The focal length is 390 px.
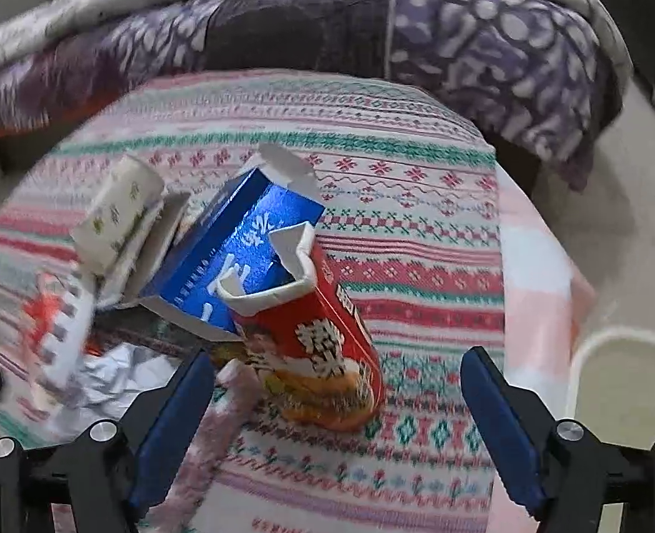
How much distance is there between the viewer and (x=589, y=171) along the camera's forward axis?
1.379ft

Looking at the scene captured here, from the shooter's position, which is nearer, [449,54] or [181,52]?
[449,54]

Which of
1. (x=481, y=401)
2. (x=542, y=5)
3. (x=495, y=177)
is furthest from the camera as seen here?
(x=542, y=5)

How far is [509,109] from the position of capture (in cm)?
39.1

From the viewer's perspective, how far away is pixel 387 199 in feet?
0.917

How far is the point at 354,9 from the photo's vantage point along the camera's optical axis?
405mm

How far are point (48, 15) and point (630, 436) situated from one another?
193.3cm

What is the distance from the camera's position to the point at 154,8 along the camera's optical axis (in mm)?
559

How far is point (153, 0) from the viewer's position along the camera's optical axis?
0.552 meters

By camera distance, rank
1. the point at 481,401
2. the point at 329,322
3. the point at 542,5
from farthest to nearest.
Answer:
1. the point at 542,5
2. the point at 329,322
3. the point at 481,401

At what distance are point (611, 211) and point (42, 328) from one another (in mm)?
831

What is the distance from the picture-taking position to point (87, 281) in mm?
257

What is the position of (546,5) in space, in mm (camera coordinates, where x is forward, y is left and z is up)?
(347, -277, 331)

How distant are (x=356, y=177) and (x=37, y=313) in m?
0.266

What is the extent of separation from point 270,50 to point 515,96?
320 mm

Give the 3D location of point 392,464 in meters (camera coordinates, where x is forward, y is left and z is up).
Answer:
(0.175, -0.032, -0.100)

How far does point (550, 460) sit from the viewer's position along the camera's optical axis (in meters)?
0.065

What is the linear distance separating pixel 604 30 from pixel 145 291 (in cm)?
62.4

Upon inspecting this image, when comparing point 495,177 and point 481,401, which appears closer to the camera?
point 481,401

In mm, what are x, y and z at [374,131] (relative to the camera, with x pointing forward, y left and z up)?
(342, -44, 126)

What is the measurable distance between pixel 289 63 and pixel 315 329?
1.403 feet

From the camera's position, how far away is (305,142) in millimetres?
324
